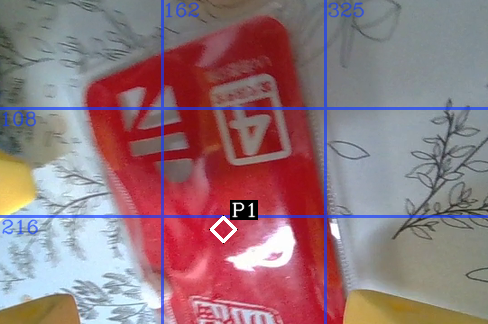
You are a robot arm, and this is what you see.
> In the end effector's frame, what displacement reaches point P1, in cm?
Right: 0.4 cm, up: 0.7 cm, forward: 2.7 cm.
